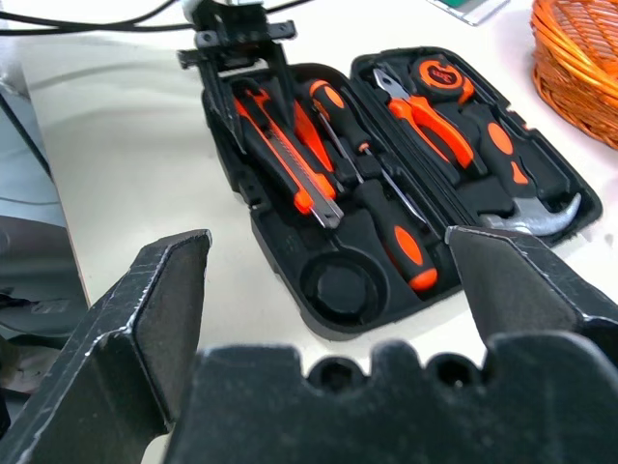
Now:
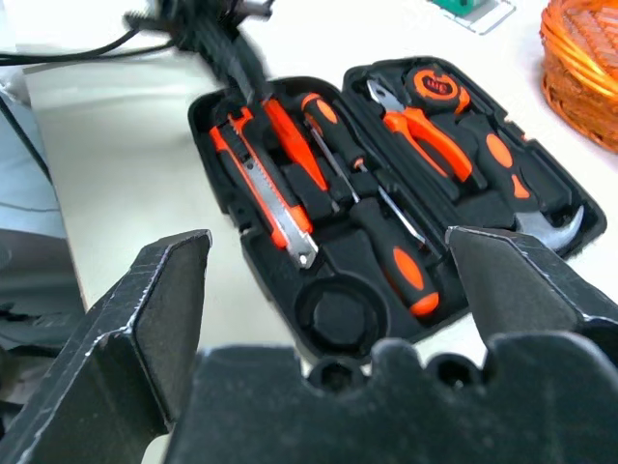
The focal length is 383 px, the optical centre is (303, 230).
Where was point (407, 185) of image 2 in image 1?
[409, 169]
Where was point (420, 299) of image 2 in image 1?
[419, 274]
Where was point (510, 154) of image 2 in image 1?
[511, 142]
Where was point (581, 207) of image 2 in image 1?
[578, 194]
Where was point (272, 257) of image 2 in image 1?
[280, 231]
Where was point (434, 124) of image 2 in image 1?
[437, 112]
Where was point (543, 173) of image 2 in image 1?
[542, 161]
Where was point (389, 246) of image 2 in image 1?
[391, 225]
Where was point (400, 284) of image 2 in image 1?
[400, 260]
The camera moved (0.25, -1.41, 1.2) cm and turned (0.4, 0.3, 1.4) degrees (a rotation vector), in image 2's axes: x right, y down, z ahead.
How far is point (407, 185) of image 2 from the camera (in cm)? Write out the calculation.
Same point in image 1: (409, 169)
Lens distortion: small
Without the rotation = (409, 169) rotated by (-0.4, -0.3, -1.4) degrees = (405, 169)
Shift in y = 169 - 185 = -16 px
Pixels from centre = 169 - 230 = -61 px
Depth = (focal length * move down - pixels from centre * move ahead) / shift = (383 * (-1.41) - (-61) * 1.2) / (-16) = (-540.03 - (-73.2)) / (-16) = -466.83 / (-16) = 29.2 cm
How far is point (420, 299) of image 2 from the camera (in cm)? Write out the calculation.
Same point in image 1: (419, 274)
Lens distortion: small
Without the rotation = (419, 274) rotated by (-0.4, -0.3, -1.4) degrees = (418, 274)
Shift in y = 274 - 299 = -25 px
Pixels from centre = 274 - 230 = 44 px
Depth = (focal length * move down - pixels from centre * move ahead) / shift = (383 * (-1.41) - 44 * 1.2) / (-25) = (-540.03 - 52.8) / (-25) = -592.83 / (-25) = 23.7 cm
